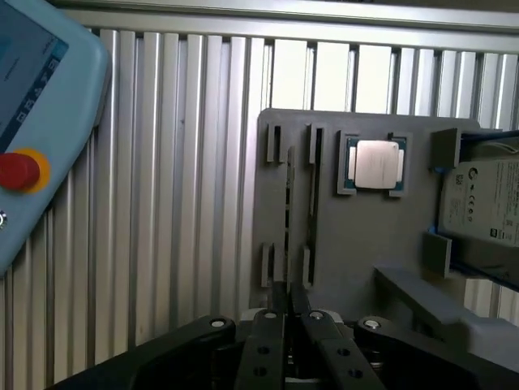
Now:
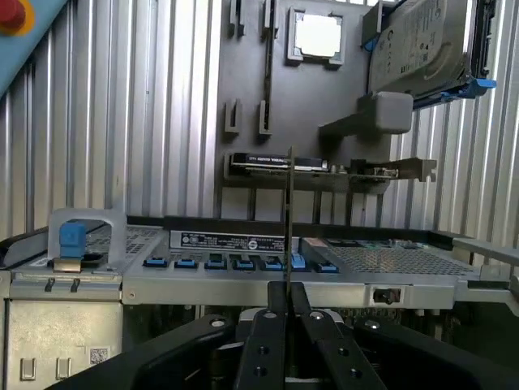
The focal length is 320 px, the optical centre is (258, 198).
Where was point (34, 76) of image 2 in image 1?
[53, 217]
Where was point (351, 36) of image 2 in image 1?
[417, 159]
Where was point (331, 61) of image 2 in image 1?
[391, 193]
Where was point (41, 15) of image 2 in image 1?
[57, 168]
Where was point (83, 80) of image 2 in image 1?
[104, 220]
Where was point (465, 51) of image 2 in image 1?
out of view
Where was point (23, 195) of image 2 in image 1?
[41, 344]
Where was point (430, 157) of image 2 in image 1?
[518, 295]
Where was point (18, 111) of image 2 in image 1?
[37, 255]
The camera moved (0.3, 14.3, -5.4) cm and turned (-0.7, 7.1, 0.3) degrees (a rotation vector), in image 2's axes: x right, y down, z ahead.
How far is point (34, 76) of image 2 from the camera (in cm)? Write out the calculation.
Match in image 1: (53, 217)
Lens distortion: small
Without the rotation = (53, 217) rotated by (0.7, -7.1, -0.3) degrees = (-8, 216)
Parallax in y = 216 - 76 = 140 px
Pixels from centre = 216 - 198 = 18 px
Depth = (focal length * move down - pixels from centre * move ahead) / parallax = (320 * 14.3 - 18 * (-5.4)) / 140 = (4576 - (-97.2)) / 140 = 4673.2 / 140 = 33.4 cm
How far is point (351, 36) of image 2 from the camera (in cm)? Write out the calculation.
Match in image 1: (417, 159)
Lens distortion: small
Without the rotation = (417, 159) rotated by (0.7, -7.1, -0.3) degrees = (370, 156)
Parallax in y = 156 - 36 = 120 px
Pixels from centre = 156 - 198 = -42 px
Depth = (focal length * move down - pixels from centre * move ahead) / parallax = (320 * 14.3 - (-42) * (-5.4)) / 120 = (4576 - 226.8) / 120 = 4349.2 / 120 = 36.2 cm
